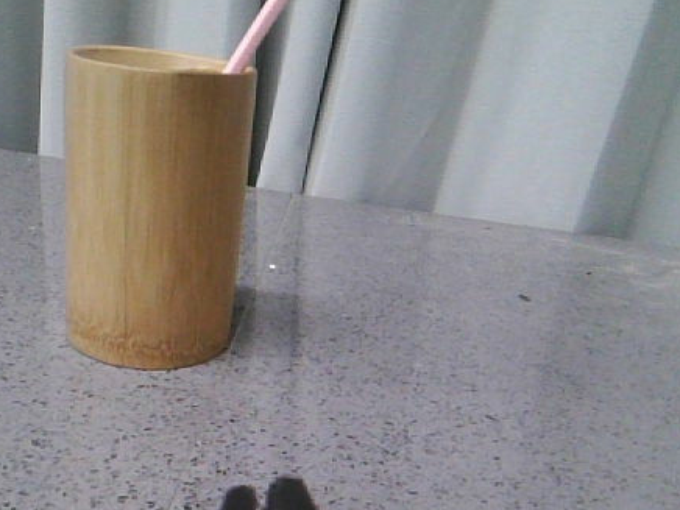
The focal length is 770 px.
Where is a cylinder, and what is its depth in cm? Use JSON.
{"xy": [156, 208], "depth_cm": 31.0}
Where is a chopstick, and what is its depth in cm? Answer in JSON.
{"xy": [265, 22], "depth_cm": 33.7}
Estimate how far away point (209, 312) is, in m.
0.346
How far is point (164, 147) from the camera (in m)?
0.300
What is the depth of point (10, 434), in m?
0.286
